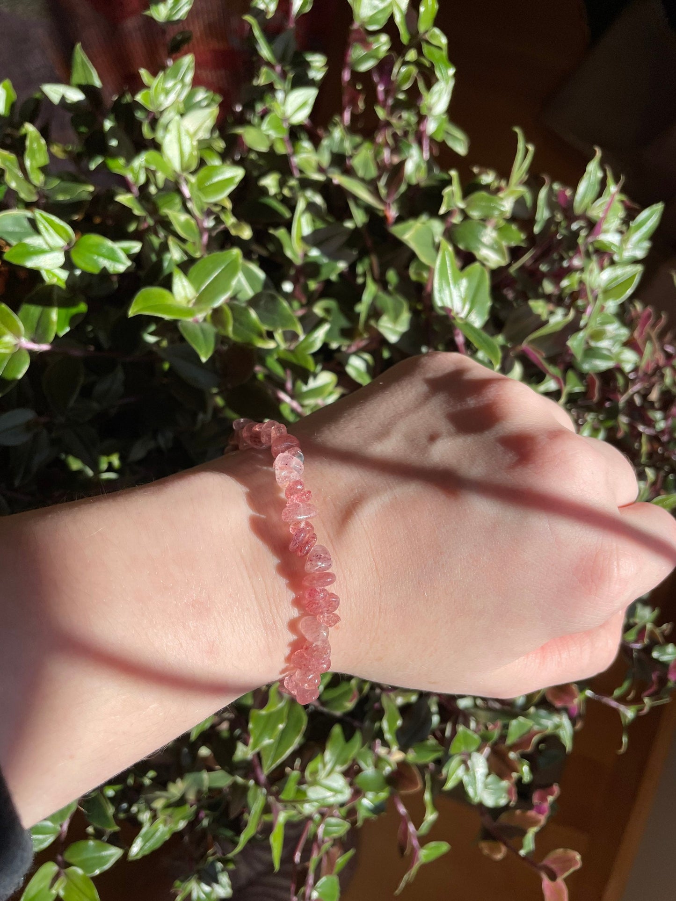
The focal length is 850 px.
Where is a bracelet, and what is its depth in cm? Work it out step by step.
Position in the image: (301, 546)
Opposite edges: (274, 421), (315, 700)
Span in pixels = √((315 - 274)² + (700 - 421)²) = 282 px
Real span ≈ 6.9 cm
Distance = focal length · real span / span in pixels = 850 · 6.9 / 282 = 20.8 cm
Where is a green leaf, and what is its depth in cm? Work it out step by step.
Position in the image: (447, 281)
Opposite edges: (442, 238), (452, 312)
Span in pixels = √((452 - 442)² + (312 - 238)²) = 75 px
Real span ≈ 2.1 cm
Distance = focal length · real span / span in pixels = 850 · 2.1 / 75 = 23.8 cm
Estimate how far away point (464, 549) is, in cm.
21.3
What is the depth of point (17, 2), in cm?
29.6
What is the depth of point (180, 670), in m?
0.19
